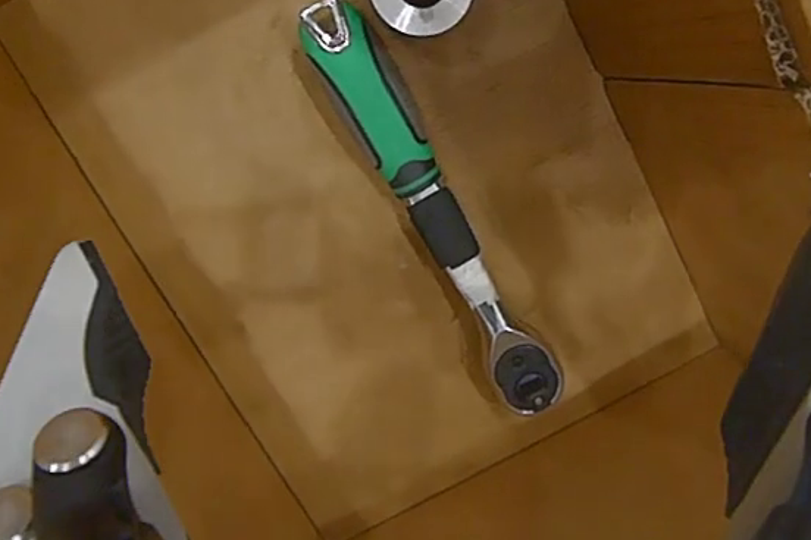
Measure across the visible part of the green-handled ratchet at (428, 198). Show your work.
True span ≈ 20.4 cm
Edges: (317, 2), (547, 406)
Span in the image = sqrt((547 - 317)^2 + (406 - 2)^2) = 465 px
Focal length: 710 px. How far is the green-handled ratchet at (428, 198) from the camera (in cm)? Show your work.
Depth = focal length * true span / span in the image = 710 * 20.4 / 465 = 31.1 cm
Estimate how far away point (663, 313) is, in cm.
34.1
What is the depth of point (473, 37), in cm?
31.1
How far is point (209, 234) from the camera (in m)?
0.311
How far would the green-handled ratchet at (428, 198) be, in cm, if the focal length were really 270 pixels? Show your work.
Depth = focal length * true span / span in the image = 270 * 20.4 / 465 = 11.8 cm
